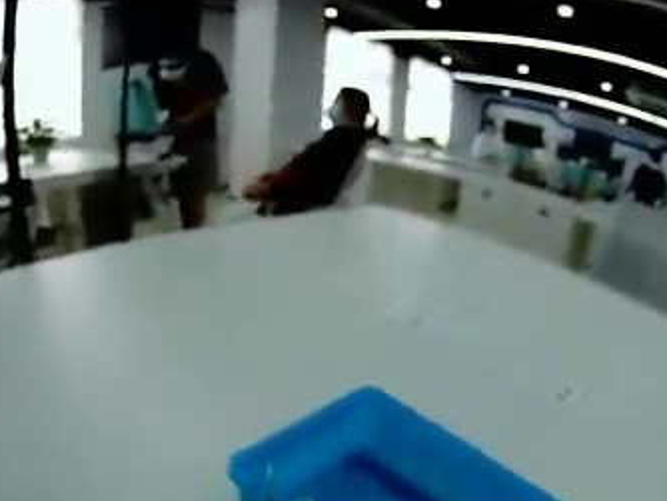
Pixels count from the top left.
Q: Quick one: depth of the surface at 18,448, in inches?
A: The surface at 18,448 is at a depth of 9 in.
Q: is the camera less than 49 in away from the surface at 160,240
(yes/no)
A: yes
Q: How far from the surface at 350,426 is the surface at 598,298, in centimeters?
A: The actual distance between the surface at 598,298 and the surface at 350,426 is close to 68 cm.
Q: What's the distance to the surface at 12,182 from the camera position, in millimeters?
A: The surface at 12,182 has a depth from the camera of 636 mm.
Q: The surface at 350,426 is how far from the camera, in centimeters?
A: Along the camera's viewing axis, the surface at 350,426 is 27 cm out.
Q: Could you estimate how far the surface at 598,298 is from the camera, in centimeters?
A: In this image, the depth of the surface at 598,298 is roughly 71 cm.
